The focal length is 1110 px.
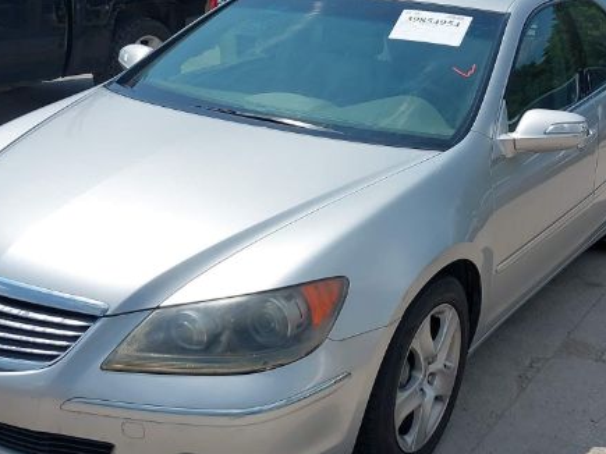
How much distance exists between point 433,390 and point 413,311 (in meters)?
0.46

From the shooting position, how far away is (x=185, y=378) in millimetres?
3202

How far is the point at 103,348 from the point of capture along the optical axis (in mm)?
3209

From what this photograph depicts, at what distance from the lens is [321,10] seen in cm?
495

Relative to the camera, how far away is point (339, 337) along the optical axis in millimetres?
3351

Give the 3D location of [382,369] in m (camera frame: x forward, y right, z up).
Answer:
(3.58, 0.26, -0.46)

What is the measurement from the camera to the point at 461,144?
4170 mm

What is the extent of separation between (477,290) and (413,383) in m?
0.55

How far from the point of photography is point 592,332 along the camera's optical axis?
5400mm

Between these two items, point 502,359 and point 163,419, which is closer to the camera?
point 163,419

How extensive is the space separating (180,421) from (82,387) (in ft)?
0.98

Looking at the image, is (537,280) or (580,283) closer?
(537,280)

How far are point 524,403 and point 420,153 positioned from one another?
49.0 inches

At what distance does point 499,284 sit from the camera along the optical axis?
4426mm

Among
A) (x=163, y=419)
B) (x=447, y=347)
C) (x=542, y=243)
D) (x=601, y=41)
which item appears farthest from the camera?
(x=601, y=41)

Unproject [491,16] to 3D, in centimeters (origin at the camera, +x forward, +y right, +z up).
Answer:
(474, 81, 90)

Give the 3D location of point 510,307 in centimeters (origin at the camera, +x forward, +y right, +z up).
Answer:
(469, 88, -34)

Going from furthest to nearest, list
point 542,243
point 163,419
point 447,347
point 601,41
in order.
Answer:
point 601,41, point 542,243, point 447,347, point 163,419

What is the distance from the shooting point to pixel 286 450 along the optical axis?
3.30m

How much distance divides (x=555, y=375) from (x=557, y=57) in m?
1.45

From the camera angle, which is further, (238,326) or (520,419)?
(520,419)

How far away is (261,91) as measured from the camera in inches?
181

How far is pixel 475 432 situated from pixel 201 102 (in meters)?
1.74
